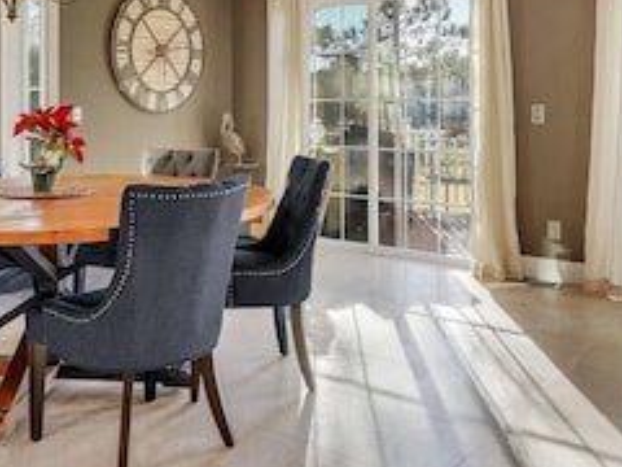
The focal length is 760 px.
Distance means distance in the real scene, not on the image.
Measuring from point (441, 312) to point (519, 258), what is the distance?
3.64 feet

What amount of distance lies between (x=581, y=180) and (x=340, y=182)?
6.23 ft

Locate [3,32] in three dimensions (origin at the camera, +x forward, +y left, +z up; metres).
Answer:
(5.29, 2.29, 1.49)

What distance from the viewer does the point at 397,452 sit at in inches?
105

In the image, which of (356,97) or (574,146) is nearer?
(574,146)

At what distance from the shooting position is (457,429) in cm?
285

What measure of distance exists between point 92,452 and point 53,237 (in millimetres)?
786

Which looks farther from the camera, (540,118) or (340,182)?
(340,182)

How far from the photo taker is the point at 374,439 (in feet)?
9.02

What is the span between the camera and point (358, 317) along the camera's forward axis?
423 cm

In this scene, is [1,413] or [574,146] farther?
[574,146]

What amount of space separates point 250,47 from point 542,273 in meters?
2.95

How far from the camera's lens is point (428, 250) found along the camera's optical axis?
5784 millimetres

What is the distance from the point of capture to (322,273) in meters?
5.28

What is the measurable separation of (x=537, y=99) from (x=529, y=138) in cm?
26

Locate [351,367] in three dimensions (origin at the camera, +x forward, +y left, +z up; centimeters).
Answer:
(345, -16, -55)

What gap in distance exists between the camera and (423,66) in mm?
5595

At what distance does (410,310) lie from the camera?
4.41 m

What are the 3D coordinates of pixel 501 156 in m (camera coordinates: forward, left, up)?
(5.12, -1.24, 0.53)

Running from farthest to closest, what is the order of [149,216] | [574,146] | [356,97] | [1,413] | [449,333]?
[356,97], [574,146], [449,333], [1,413], [149,216]

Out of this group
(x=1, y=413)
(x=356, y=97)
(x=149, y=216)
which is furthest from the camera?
(x=356, y=97)

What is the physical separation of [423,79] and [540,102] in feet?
2.93

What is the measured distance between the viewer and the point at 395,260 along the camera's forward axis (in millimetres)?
5782
